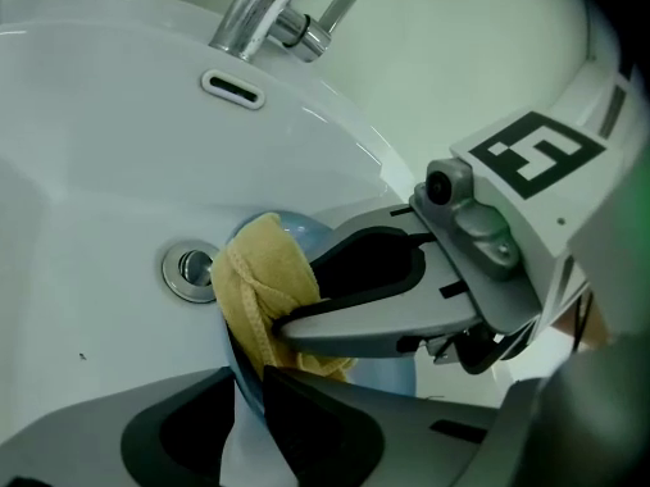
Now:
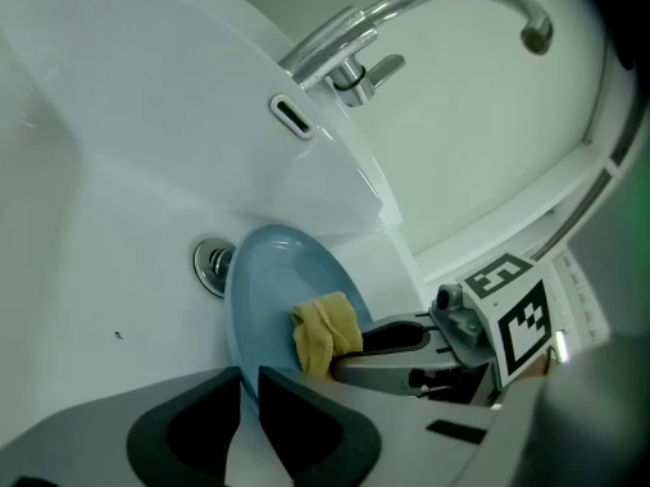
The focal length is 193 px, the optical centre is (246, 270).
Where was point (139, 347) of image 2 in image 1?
[107, 368]
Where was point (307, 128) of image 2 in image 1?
[255, 97]
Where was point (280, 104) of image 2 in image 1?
[212, 80]
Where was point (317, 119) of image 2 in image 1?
[263, 84]
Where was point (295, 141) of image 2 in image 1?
[246, 114]
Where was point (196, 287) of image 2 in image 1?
[168, 298]
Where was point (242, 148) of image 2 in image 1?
[189, 139]
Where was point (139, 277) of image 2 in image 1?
[102, 298]
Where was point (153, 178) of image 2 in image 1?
[110, 197]
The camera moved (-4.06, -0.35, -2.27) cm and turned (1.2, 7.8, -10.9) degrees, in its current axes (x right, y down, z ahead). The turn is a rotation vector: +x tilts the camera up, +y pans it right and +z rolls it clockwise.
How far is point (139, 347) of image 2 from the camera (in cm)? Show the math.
Match in image 1: (107, 368)
Lens distortion: too large to triangulate
Depth by eye ≈ 10.3 cm
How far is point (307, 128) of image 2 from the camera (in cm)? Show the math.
Match in image 1: (255, 97)
Lens distortion: too large to triangulate
Depth by eye ≈ 15.5 cm
